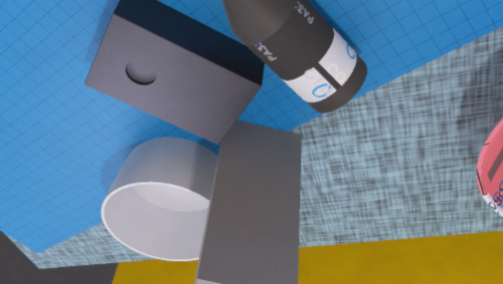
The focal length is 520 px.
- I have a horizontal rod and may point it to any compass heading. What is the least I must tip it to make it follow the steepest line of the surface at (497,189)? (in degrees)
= 57
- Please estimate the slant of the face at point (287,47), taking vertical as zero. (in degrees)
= 80
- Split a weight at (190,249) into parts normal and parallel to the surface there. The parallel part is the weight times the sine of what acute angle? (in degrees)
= 86
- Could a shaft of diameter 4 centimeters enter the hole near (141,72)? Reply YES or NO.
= NO
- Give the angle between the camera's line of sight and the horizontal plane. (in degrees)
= 45
